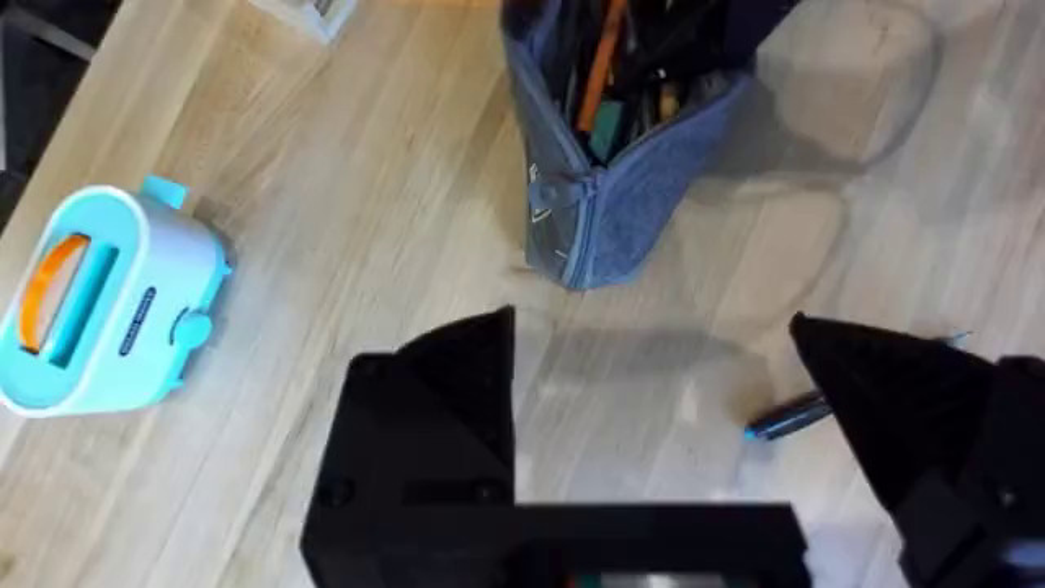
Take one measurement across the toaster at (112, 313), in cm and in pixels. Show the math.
Real span ≈ 14.6 cm
Edges: (66, 414), (173, 181)
Apparent span = √((173 - 66)² + (414 - 181)²) = 256 px
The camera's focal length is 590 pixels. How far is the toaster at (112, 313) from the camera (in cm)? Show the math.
Depth = focal length · real span / apparent span = 590 · 14.6 / 256 = 33.6 cm
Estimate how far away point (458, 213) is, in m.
0.411
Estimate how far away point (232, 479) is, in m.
0.406
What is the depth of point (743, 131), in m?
0.398
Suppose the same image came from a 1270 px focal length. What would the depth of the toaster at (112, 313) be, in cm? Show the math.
Depth = focal length · real span / apparent span = 1270 · 14.6 / 256 = 72.4 cm
